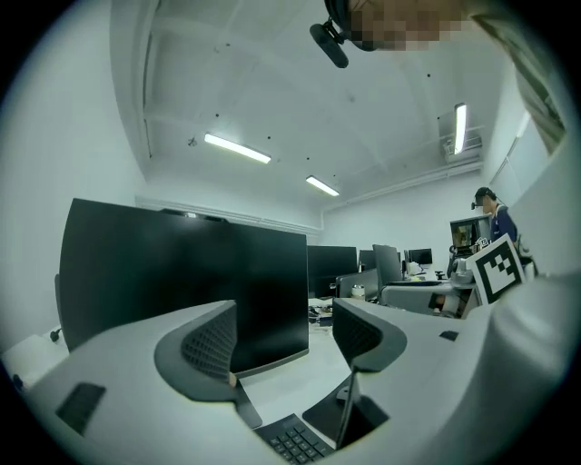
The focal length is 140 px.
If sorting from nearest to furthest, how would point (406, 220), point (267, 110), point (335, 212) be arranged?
point (267, 110), point (406, 220), point (335, 212)

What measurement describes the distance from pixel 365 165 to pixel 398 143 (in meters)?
0.959

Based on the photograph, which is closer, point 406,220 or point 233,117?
point 233,117

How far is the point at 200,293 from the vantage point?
0.194m

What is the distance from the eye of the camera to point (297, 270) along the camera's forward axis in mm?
322

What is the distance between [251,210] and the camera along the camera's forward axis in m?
3.236

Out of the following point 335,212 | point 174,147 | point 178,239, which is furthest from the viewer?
point 335,212

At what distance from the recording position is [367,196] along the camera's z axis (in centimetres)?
346.4

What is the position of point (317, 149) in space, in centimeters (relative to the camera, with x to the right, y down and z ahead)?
(58.8, -180.2, 265.2)

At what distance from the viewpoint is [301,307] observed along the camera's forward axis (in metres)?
0.309

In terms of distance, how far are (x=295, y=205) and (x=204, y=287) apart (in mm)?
4013

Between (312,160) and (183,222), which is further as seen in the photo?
(312,160)

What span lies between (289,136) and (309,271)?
2.562 meters

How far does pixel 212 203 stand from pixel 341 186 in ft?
11.893

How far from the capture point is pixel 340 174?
345.2 centimetres

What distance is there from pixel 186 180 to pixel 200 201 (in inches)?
22.39

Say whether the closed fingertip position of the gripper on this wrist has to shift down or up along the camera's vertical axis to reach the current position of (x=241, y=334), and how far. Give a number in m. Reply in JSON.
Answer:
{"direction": "down", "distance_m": 0.141}

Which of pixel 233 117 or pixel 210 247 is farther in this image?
pixel 233 117

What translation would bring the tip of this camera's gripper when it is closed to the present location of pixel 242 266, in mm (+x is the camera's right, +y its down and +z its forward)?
(-98, 11, 139)

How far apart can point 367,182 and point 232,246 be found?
4.397 m

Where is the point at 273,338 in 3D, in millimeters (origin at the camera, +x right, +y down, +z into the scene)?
(-35, 227, 250)

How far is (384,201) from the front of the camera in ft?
10.771

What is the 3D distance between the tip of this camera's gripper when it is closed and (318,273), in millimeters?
879

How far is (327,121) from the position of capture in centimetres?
199.2

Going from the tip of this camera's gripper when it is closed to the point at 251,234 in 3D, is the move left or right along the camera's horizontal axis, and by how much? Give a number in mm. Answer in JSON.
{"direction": "left", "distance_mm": 86}

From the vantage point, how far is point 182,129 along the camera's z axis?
176.0 centimetres

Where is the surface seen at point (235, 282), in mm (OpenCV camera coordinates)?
(-100, 93, 235)
